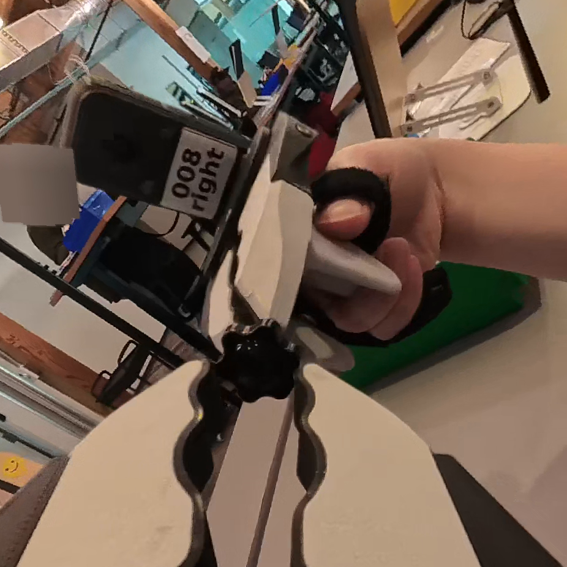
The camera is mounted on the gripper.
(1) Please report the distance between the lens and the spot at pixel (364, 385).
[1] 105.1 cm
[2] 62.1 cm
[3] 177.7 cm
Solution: 2
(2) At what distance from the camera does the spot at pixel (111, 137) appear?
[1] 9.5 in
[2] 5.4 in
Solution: 1
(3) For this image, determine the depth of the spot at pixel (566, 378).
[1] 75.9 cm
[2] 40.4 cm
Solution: 2
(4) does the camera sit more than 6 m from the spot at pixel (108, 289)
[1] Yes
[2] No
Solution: 2
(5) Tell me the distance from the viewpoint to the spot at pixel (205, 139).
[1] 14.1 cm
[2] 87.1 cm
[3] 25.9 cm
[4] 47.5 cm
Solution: 3
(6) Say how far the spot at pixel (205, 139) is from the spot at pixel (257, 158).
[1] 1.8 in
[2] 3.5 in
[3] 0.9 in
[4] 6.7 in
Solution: 1
